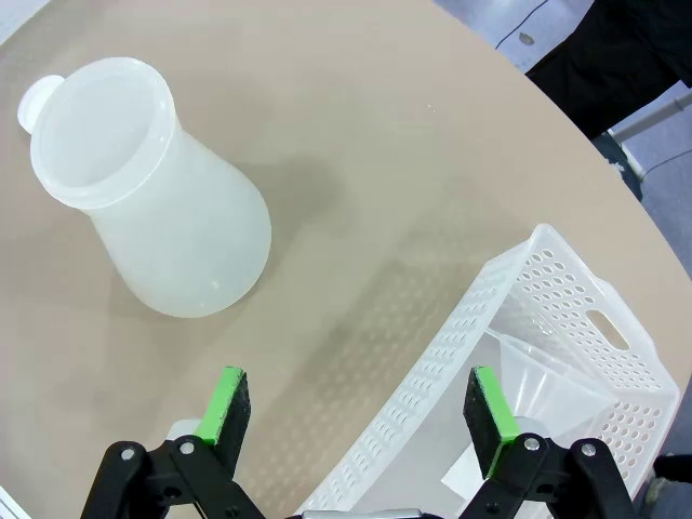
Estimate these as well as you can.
Which is the closer of the two, the spot at pixel [184, 194] or the spot at pixel [476, 45]?
(A) the spot at pixel [184, 194]
(B) the spot at pixel [476, 45]
(A)
Which is the closer of the two, the spot at pixel [308, 453] or the funnel near [541, 380]?
(A) the funnel near [541, 380]
(B) the spot at pixel [308, 453]
(B)
Which is the closer of the two, the spot at pixel [394, 80] or the spot at pixel [271, 336]?
(A) the spot at pixel [394, 80]
(B) the spot at pixel [271, 336]
(B)
Give the depth of the spot at pixel [328, 163] relative to the camera.
(A) 275 millimetres
(B) 1004 millimetres
(C) 652 millimetres
(D) 423 millimetres
(A)
How far does the spot at pixel [465, 460] lie from the point of view of this shot?
(A) 266 millimetres
(B) 410 millimetres
(C) 631 millimetres
(A)
how far away is the funnel near [541, 380] from the spot at pixel [184, 194]
(A) 181 millimetres
(B) 294 millimetres
(B)
